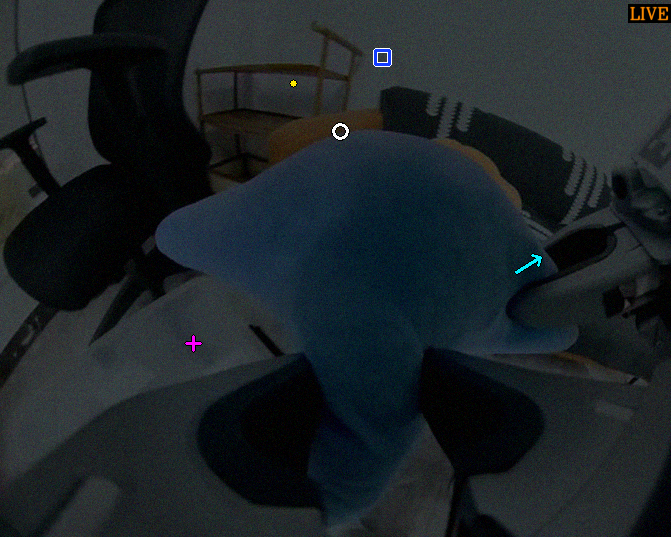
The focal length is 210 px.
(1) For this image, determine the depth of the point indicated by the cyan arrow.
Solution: The camera is 102 mm from the point indicated by the cyan arrow.
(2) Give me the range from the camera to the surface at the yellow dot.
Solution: The surface at the yellow dot sits about 834 mm away.
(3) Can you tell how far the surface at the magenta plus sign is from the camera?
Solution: Roughly 442 mm from the viewpoint.
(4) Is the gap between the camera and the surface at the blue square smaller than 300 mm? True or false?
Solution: false
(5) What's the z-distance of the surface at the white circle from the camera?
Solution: Roughly 498 mm.
